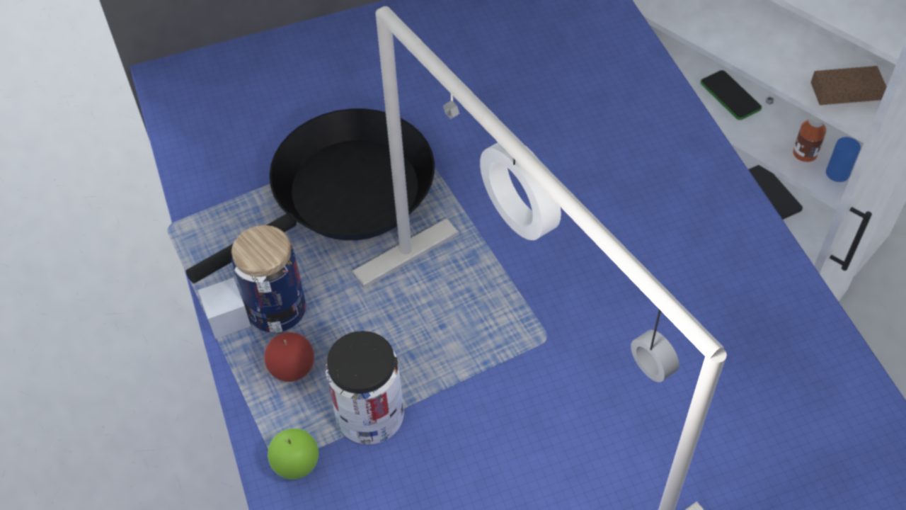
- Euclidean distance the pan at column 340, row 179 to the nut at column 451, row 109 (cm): 52
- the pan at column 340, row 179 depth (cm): 166
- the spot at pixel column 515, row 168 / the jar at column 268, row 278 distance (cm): 43
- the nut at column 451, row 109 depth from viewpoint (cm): 117
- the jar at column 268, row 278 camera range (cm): 141
